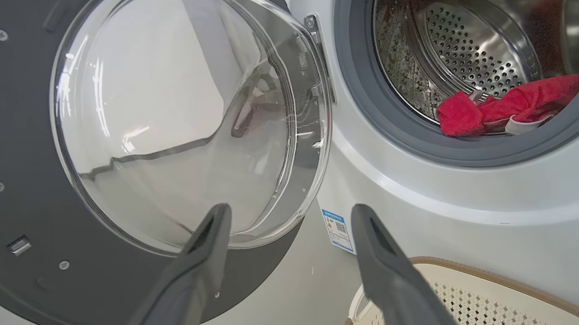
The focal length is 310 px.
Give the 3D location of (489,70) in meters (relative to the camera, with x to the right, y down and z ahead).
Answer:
(0.422, -0.194, 0.660)

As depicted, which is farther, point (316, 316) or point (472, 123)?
point (316, 316)

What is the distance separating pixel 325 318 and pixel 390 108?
432 mm

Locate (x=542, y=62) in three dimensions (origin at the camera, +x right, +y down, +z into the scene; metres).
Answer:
(0.473, -0.187, 0.578)

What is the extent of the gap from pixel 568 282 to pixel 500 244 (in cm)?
8.3

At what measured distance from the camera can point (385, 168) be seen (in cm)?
51.6

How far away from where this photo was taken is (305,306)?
646 millimetres

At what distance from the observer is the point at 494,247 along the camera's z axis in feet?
1.364

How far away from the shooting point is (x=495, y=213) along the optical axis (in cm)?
40.3

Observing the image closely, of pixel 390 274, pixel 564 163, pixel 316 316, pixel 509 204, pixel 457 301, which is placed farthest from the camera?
pixel 316 316

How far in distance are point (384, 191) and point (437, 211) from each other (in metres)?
0.091

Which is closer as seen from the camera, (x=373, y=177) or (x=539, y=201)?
(x=539, y=201)

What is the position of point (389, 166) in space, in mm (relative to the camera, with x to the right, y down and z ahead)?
(166, 8, 508)

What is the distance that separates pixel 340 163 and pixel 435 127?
16.8cm

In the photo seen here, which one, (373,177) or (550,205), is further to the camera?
(373,177)

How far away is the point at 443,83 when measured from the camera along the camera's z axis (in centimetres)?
73.4

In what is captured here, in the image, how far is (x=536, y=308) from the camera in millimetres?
389

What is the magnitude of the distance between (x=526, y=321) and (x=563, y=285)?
81 millimetres

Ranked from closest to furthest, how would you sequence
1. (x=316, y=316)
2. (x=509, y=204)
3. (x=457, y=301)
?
(x=509, y=204) → (x=457, y=301) → (x=316, y=316)

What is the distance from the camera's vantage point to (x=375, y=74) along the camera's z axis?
0.511 metres

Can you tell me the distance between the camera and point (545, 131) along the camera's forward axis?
0.323 m

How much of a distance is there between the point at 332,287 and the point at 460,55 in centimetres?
59.6

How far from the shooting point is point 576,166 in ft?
1.040
